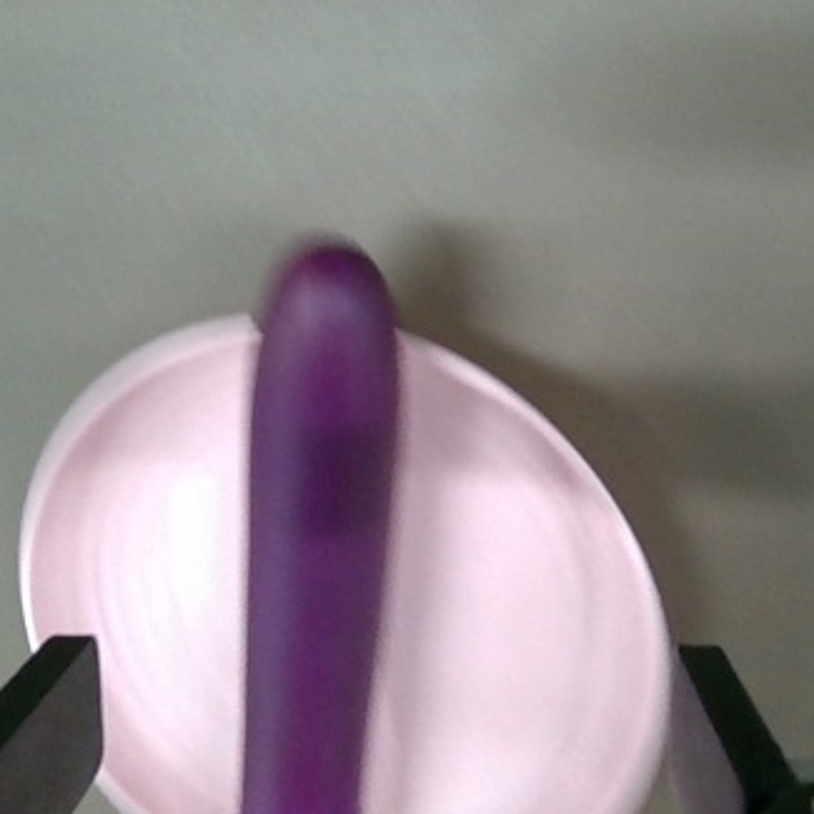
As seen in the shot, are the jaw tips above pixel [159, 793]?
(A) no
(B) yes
(B) yes
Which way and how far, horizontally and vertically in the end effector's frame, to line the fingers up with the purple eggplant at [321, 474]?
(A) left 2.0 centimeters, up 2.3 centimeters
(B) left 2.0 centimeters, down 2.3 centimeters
(A) left 2.0 centimeters, up 2.3 centimeters
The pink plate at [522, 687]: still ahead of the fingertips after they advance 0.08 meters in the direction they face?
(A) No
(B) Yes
(B) Yes
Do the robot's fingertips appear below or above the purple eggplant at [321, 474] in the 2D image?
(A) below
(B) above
(A) below
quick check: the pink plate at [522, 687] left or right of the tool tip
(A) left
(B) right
(B) right
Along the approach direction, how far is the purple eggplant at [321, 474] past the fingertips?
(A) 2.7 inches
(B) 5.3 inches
(A) 2.7 inches
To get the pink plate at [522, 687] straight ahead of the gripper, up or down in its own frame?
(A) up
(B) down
(B) down
